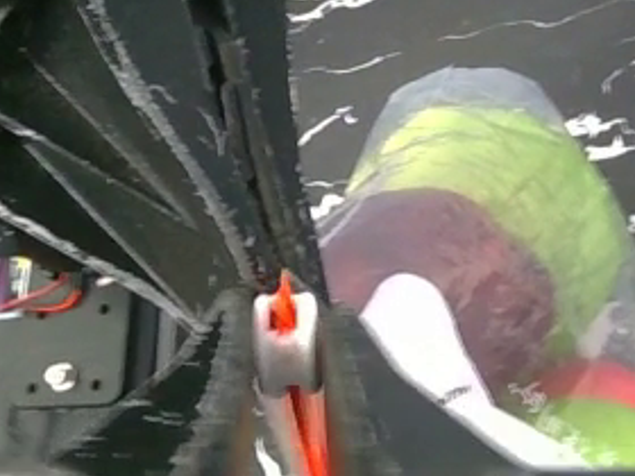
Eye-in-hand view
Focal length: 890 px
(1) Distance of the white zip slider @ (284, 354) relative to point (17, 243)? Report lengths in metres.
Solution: approximately 0.29 m
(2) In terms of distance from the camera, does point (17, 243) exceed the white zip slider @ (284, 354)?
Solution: yep
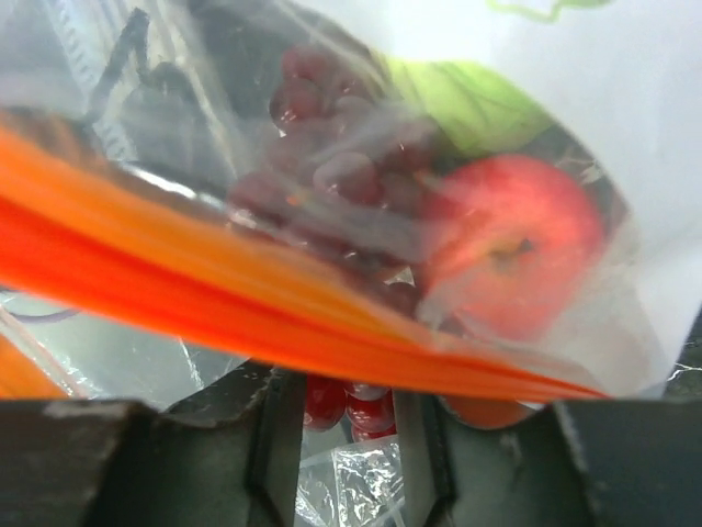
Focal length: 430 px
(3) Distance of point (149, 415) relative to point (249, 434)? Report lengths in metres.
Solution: approximately 0.02 m
